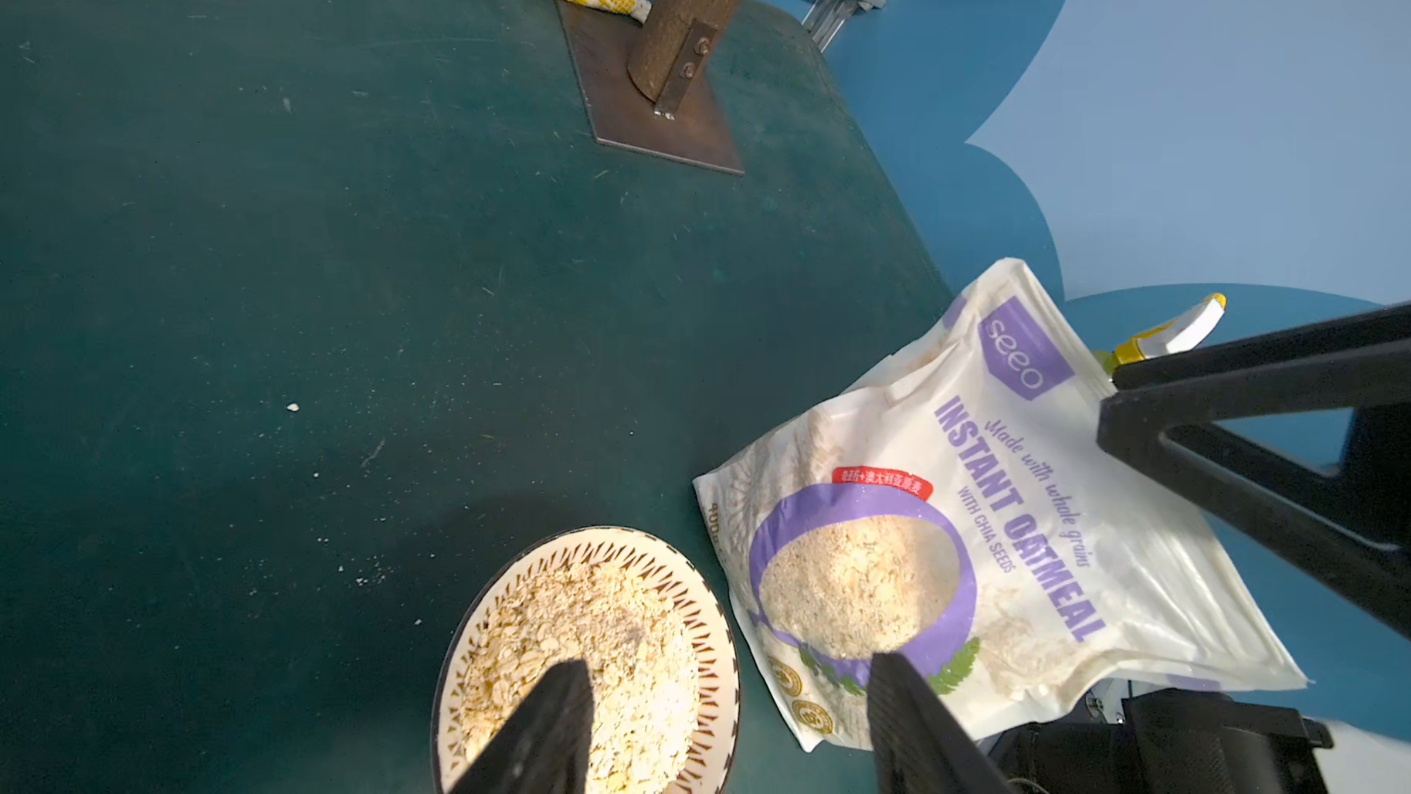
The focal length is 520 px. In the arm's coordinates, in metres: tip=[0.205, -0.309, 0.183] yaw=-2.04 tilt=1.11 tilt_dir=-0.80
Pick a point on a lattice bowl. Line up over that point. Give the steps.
Lattice bowl: pixel (599, 544)
Spot straight below the gripper: (535, 686)
Offset right in the image ≈ 0.015 m
Offset up in the image ≈ 0.048 m
Image right, in the arm's axes = (cos(yaw), sin(yaw)) = (cos(-2.04), sin(-2.04)) = (-0.452, -0.892)
Image up, in the arm's axes = (-sin(yaw), cos(yaw)) = (0.892, -0.452)
Move = offset right × image right + offset up × image up = 0.015 × (-0.452, -0.892) + 0.048 × (0.892, -0.452) = (0.036, -0.035) m
New position = tip + move = (0.205, -0.309) + (0.036, -0.035) = (0.241, -0.344) m
Distance to move = √(0.036² + (-0.035)²) = 0.050 m
Lined up to begin with (within 0.02 m)? 0.050 ≥ 0.02, so no
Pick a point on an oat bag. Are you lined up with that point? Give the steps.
Oat bag: pixel (929, 521)
Spot straight below the gripper: (535, 686)
Offset right in the image ≈ 0.120 m
Offset up in the image ≈ 0.052 m
Image right, in the arm's axes = (cos(yaw), sin(yaw)) = (cos(-2.04), sin(-2.04)) = (-0.452, -0.892)
Image up, in the arm's axes = (-sin(yaw), cos(yaw)) = (0.892, -0.452)
Move = offset right × image right + offset up × image up = 0.120 × (-0.452, -0.892) + 0.052 × (0.892, -0.452) = (-0.008, -0.131) m
New position = tip + move = (0.205, -0.309) + (-0.008, -0.131) = (0.197, -0.440) m
Distance to move = √((-0.008)² + (-0.131)²) = 0.131 m
Lined up (within 0.02 m)? 0.131 ≥ 0.02, so no
